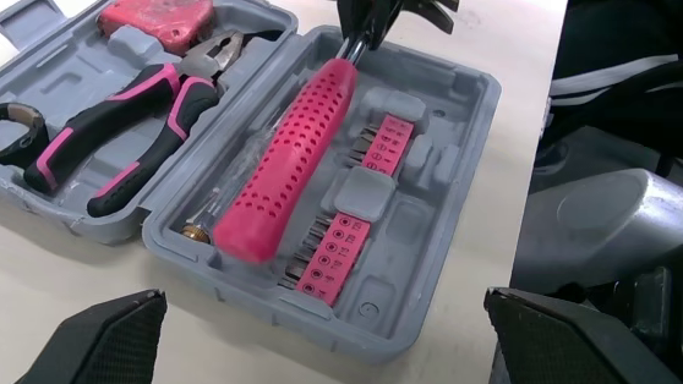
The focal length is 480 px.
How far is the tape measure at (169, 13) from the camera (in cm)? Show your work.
Real size ≈ 6.0 cm
Edge pixels: (115, 0), (209, 24)
Apparent size = √((209 − 115)² + (24 − 0)²) = 97 px
Distance from the camera = focal length × real size / apparent size = 480 × 6.0 / 97 = 29.7 cm
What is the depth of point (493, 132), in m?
0.266
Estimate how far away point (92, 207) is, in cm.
21.2
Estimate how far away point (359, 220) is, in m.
0.215
